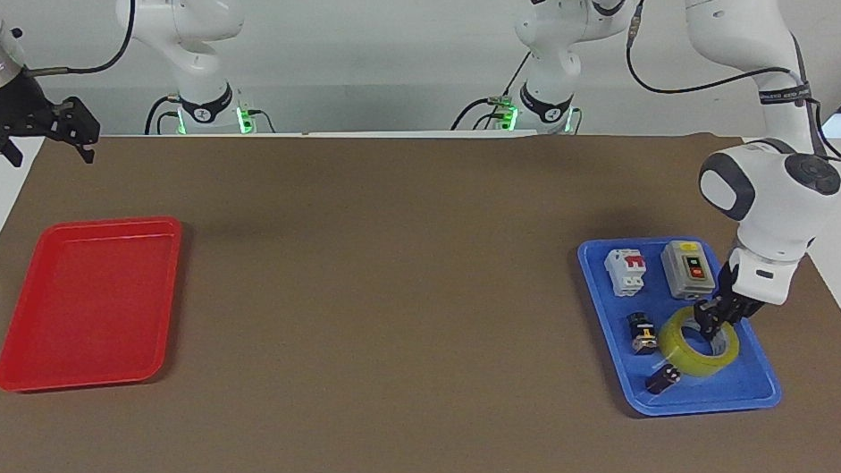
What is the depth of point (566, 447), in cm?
85.2
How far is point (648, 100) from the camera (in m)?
2.014
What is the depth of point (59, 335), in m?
0.942
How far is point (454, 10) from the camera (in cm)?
168.7
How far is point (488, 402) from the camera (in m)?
0.892
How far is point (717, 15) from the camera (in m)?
0.754
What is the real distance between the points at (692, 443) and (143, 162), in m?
1.160
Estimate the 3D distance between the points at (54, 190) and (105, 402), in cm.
50.3
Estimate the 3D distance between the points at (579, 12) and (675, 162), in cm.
39.5
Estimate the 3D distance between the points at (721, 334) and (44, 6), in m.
1.914
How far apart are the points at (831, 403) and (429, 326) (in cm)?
67.1
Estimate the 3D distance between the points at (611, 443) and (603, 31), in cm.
81.6
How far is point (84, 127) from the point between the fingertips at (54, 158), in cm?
10.3
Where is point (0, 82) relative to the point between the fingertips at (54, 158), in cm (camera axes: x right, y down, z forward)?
4.2, -5.3, -16.5
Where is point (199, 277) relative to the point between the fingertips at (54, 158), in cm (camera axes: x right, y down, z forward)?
10.0, 17.7, 28.8
